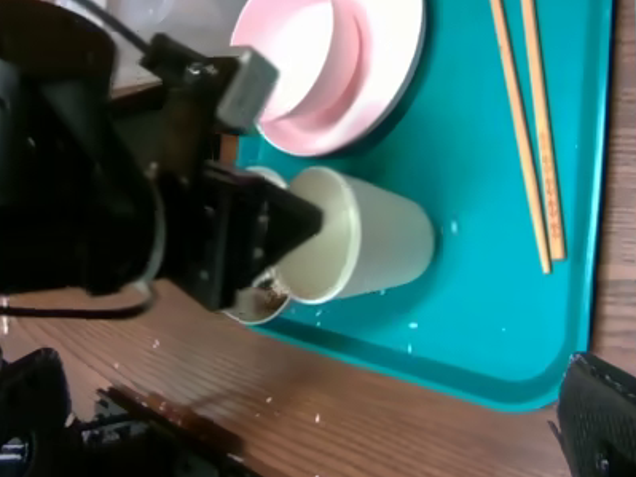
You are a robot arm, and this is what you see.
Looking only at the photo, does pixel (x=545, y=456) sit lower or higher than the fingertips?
lower
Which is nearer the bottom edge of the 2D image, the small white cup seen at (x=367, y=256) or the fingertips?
the fingertips
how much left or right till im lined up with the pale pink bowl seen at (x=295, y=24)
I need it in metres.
0.015 metres to the left
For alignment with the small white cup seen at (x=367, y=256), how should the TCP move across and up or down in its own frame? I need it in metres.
0.030 metres to the right, 0.081 metres down
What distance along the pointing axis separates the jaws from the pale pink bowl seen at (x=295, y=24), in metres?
0.360 metres
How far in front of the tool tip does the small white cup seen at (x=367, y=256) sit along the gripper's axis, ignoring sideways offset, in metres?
0.174 metres
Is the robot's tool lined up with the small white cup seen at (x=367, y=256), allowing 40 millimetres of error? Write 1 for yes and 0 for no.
0
